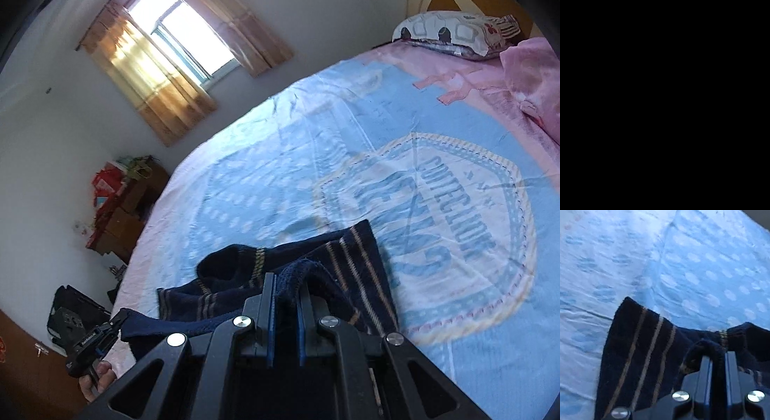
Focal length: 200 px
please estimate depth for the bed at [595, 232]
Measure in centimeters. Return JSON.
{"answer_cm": 31.0}
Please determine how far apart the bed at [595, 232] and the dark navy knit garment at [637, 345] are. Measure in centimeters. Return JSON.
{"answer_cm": 22.6}
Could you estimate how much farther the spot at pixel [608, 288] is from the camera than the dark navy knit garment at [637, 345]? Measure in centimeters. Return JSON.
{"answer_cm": 6.4}
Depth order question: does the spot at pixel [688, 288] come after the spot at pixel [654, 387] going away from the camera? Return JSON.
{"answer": true}
